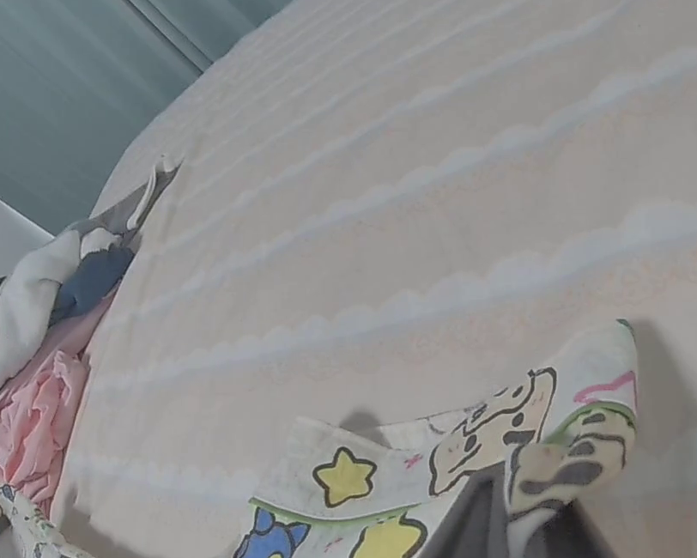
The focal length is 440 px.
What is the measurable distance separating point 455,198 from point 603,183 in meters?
0.074

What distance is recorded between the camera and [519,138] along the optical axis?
0.193 m

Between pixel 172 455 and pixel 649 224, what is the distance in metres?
0.300

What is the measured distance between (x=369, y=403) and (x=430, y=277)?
0.194 feet

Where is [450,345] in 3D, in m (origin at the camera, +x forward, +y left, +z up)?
(0.168, -0.038, -0.026)

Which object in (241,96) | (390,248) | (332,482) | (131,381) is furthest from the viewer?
(241,96)

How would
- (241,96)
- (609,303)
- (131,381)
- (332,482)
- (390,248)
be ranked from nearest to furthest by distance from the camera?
(609,303), (332,482), (390,248), (131,381), (241,96)

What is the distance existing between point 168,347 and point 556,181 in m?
0.321

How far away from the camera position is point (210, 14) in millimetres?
1279

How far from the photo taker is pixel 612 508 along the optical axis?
10.0 centimetres

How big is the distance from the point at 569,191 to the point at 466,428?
99 millimetres

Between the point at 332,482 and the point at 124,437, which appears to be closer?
the point at 332,482

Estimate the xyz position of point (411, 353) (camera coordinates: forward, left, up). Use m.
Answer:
(0.181, -0.025, -0.030)

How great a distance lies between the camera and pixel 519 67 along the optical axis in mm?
221

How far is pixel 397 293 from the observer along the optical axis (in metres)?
0.203

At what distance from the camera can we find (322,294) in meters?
0.246

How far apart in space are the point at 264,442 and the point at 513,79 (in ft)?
0.759

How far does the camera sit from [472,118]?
228 mm

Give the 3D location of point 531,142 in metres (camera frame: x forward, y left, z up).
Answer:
(0.186, -0.082, 0.063)

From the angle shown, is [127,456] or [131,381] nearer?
[127,456]

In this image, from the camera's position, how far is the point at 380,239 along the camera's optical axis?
23.2 centimetres

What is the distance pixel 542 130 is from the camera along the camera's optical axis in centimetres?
18.4

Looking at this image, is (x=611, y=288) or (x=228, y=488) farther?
(x=228, y=488)
